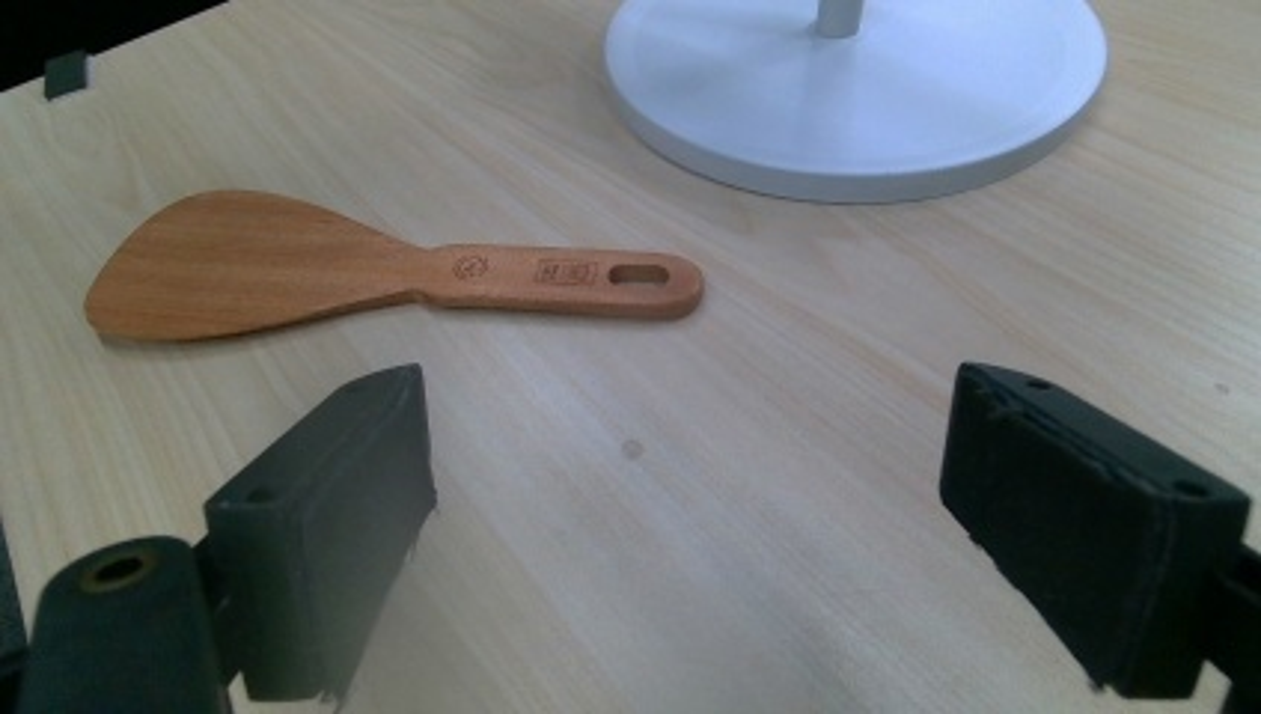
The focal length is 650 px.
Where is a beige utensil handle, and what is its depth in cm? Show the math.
Pixel: (614, 284)
Edges: (427, 271), (700, 288)
Size in pixels = √((700 - 427)² + (288 - 271)²) = 274 px
Real size ≈ 9.3 cm
Depth = focal length · real size / size in pixels = 650 · 9.3 / 274 = 22.1 cm
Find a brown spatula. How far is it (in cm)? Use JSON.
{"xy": [248, 260], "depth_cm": 23.9}
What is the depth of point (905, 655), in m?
0.145
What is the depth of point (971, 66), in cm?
25.8
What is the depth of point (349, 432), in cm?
7.6
